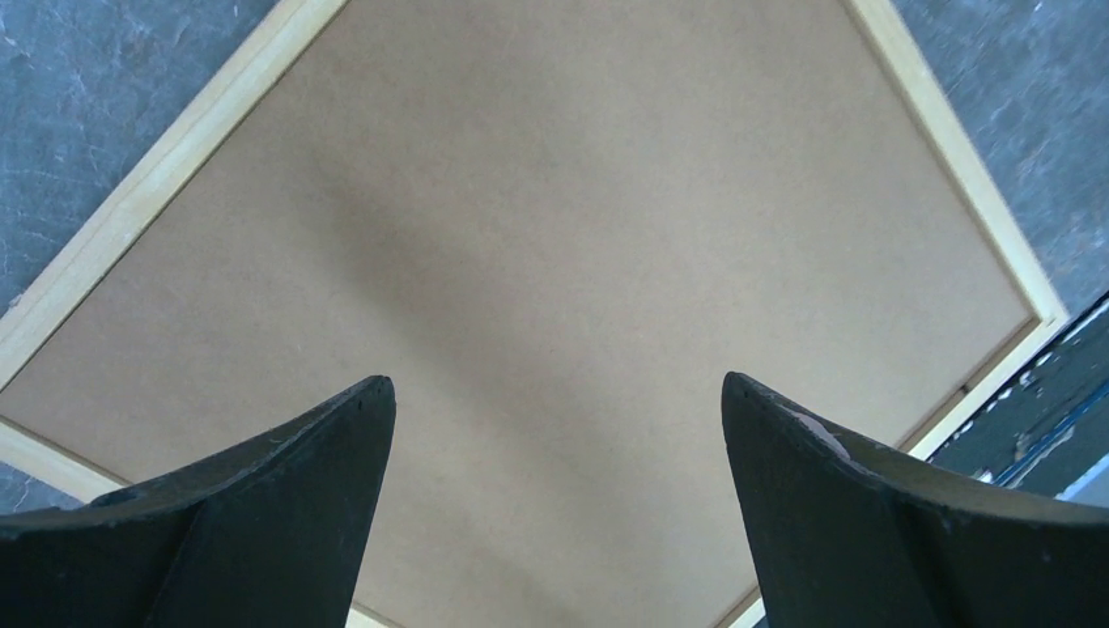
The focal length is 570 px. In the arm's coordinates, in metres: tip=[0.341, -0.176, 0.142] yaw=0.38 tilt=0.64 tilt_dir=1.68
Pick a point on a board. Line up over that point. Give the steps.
Board: pixel (544, 208)
Going straight down, the gripper lands at: (506, 287)
Offset right in the picture ≈ 0.019 m
Offset up in the picture ≈ 0.037 m
Picture right, in the arm's axes = (cos(yaw), sin(yaw)) = (cos(0.38), sin(0.38)) = (0.929, 0.371)
Picture up, in the arm's axes = (-sin(yaw), cos(yaw)) = (-0.371, 0.929)
Move = offset right · picture right + offset up · picture up = 0.019 · (0.929, 0.371) + 0.037 · (-0.371, 0.929) = (0.004, 0.041) m
Target = tip + move = (0.341, -0.176) + (0.004, 0.041) = (0.345, -0.135) m
Length of the move = √(0.004² + 0.041²) = 0.041 m
Lined up already (within 0.02 m)? 0.041 ≥ 0.02, so no
